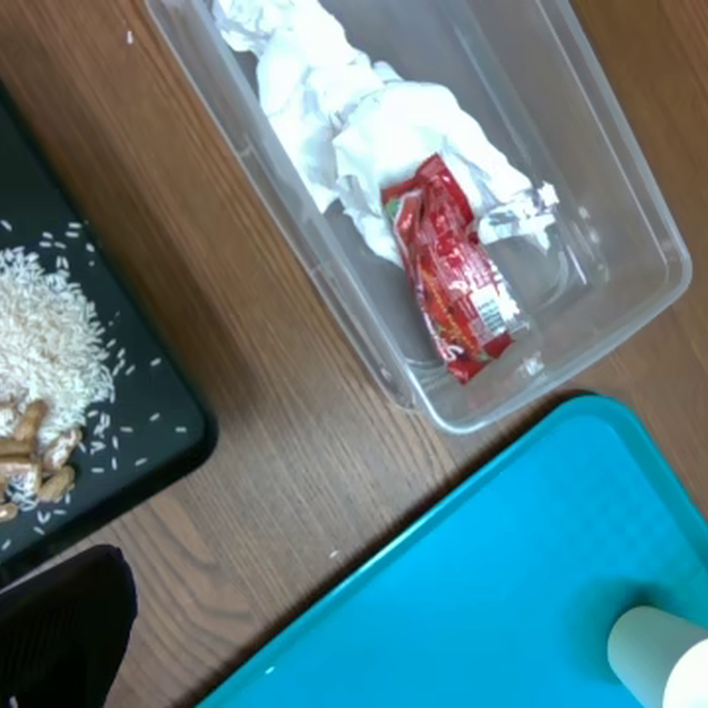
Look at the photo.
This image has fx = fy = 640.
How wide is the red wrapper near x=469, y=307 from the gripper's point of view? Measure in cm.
4.9 cm
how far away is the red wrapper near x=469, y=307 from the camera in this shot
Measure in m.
0.397 m
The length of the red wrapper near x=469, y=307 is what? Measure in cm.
12.3 cm
